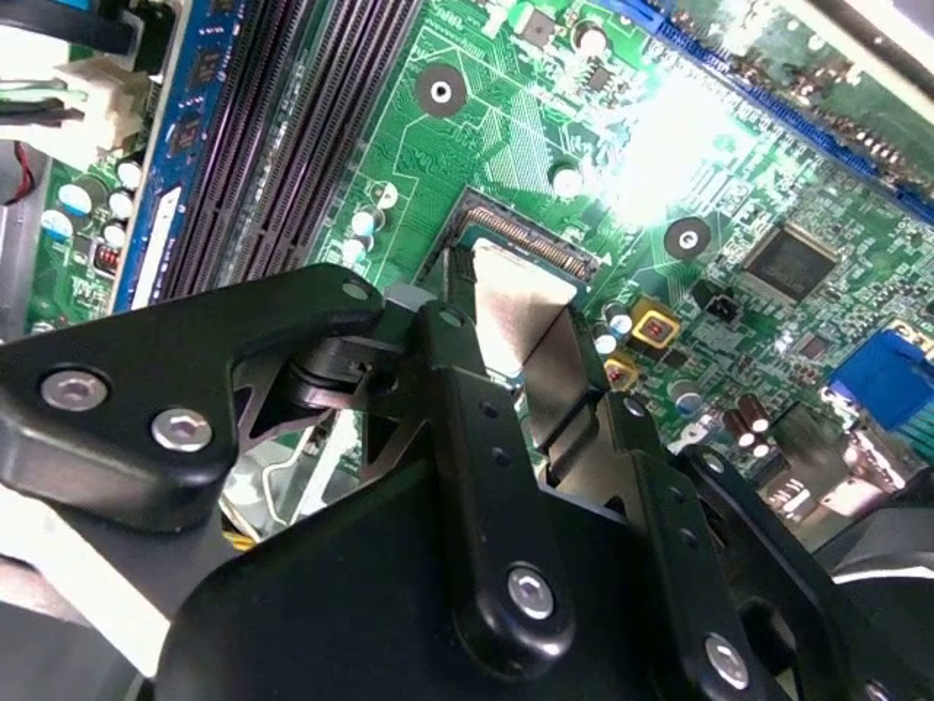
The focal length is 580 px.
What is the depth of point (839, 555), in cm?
14.3
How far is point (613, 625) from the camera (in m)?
0.07
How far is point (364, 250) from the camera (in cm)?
15.4
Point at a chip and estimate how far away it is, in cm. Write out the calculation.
Location: (790, 263)
Endpoints: (767, 294), (809, 238)
Size in pixels = sqrt((809 - 767)^2 + (294 - 238)^2) = 70 px
True size ≈ 1.8 cm
Distance from the camera = focal length * true size / size in pixels = 580 * 1.8 / 70 = 14.9 cm
